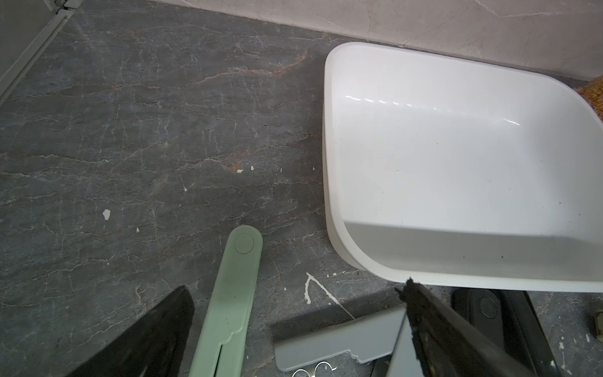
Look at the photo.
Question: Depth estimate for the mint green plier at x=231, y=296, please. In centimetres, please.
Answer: 17.6

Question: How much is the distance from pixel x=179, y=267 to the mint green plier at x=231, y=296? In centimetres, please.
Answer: 6.3

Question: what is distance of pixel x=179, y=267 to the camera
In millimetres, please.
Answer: 201

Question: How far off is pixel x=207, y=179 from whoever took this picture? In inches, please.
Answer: 9.3

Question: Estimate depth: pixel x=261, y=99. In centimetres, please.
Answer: 29.0

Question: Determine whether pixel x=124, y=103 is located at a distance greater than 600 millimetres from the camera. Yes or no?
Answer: No.

